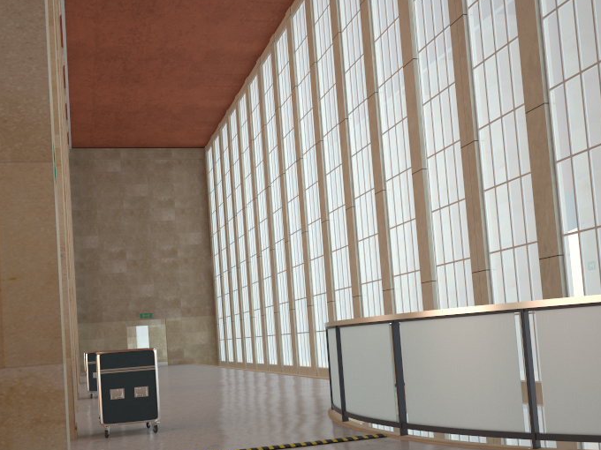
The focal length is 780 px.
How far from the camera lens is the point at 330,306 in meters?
33.7

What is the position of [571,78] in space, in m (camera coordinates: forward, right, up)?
(17.26, 5.91, 3.18)

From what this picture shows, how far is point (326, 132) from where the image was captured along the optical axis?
111 feet

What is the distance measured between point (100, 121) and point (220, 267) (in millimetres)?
13683

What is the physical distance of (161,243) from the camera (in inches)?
2446

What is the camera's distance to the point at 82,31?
3956 cm

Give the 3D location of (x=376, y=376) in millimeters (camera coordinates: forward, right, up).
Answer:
(11760, 1150, -2306)

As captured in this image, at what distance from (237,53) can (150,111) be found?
11.7 m

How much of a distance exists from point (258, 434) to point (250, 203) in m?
36.6

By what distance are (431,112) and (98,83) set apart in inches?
1126

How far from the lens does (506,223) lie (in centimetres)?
1993

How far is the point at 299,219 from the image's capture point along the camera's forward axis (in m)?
38.3

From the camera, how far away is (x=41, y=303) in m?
7.87

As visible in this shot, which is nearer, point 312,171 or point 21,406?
point 21,406

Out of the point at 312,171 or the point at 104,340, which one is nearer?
the point at 312,171

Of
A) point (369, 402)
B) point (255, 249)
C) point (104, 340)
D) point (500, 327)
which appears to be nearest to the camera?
point (500, 327)

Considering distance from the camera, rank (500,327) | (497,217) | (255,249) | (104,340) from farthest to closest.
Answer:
(104,340), (255,249), (497,217), (500,327)

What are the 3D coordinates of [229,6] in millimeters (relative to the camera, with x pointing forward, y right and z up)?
(37916, -3362, 10315)

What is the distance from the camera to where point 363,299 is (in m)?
30.1

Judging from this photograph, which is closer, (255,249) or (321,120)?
(321,120)

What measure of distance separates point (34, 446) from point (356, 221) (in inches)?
926

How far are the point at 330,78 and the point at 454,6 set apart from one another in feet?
37.8

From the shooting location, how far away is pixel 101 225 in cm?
6110
